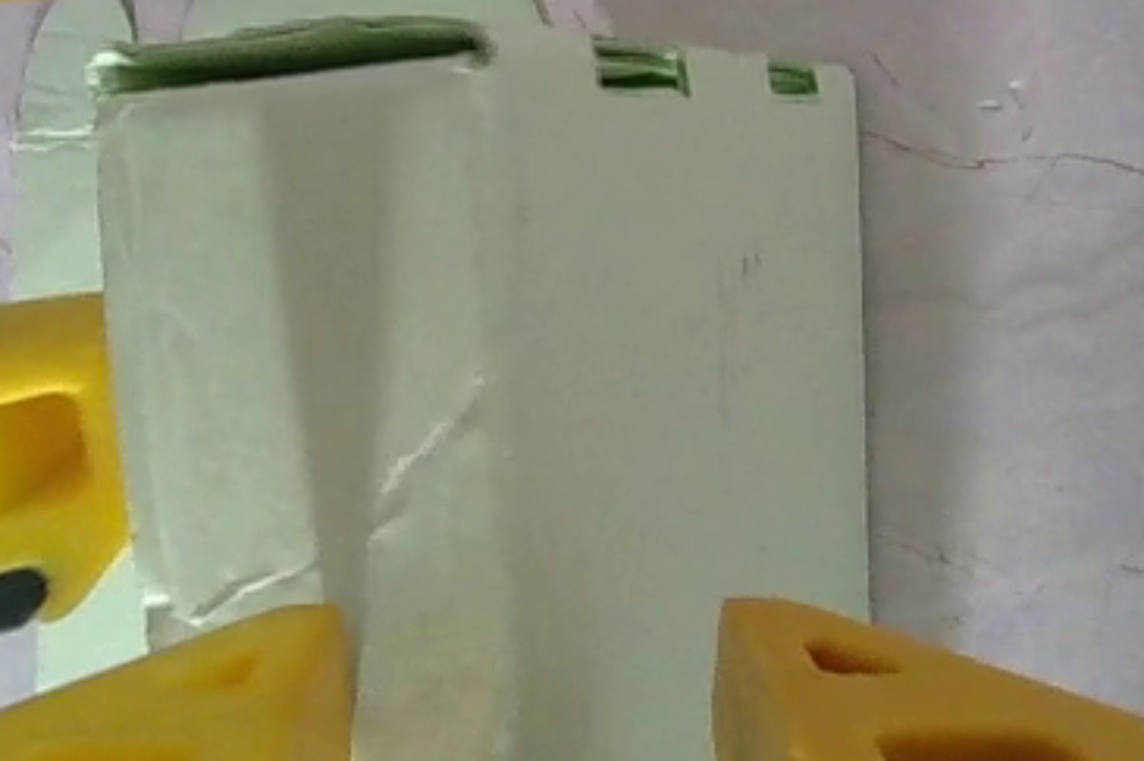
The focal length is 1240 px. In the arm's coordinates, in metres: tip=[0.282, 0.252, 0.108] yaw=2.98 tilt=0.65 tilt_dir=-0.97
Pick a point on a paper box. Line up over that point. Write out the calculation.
Paper box: pixel (556, 361)
Going straight down, the gripper lands at: (529, 671)
Error right in the picture ~ 0.001 m
Error up in the picture ~ 0.024 m
Picture right, in the arm's axes = (cos(yaw), sin(yaw)) = (cos(2.98), sin(2.98)) = (-0.987, 0.161)
Picture up, in the arm's axes = (-sin(yaw), cos(yaw)) = (-0.161, -0.987)
Move = error right * picture right + error up * picture up = 0.001 * (-0.987, 0.161) + 0.024 * (-0.161, -0.987) = (-0.005, -0.024) m
New position = tip + move = (0.282, 0.252) + (-0.005, -0.024) = (0.277, 0.228) m
Distance to move = sqrt((-0.005)**2 + (-0.024)**2) = 0.025 m
Lined up before moving (within 0.02 m)? 0.025 >= 0.02, so no
